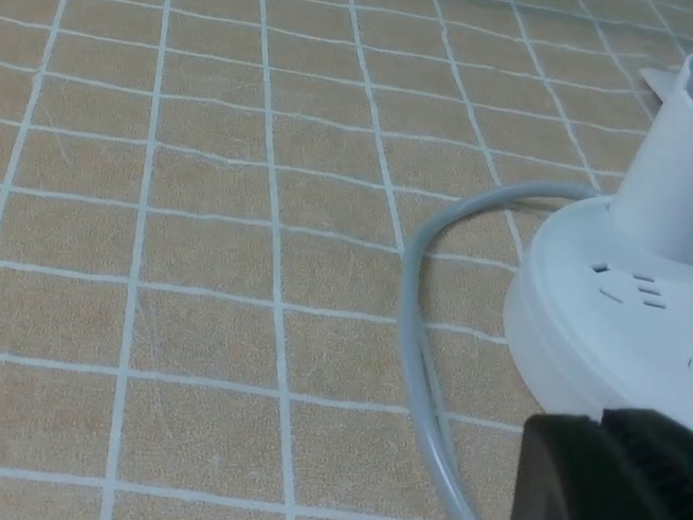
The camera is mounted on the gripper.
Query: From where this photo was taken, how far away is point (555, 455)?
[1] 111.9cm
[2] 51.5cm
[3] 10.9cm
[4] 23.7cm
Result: [3]
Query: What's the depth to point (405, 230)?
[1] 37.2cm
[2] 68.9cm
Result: [1]
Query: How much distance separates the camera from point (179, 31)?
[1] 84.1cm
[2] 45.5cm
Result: [2]
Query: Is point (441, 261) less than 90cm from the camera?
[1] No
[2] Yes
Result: [2]
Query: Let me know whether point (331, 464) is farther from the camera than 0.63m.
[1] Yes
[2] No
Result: [2]
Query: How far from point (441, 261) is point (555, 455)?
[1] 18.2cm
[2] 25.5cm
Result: [2]
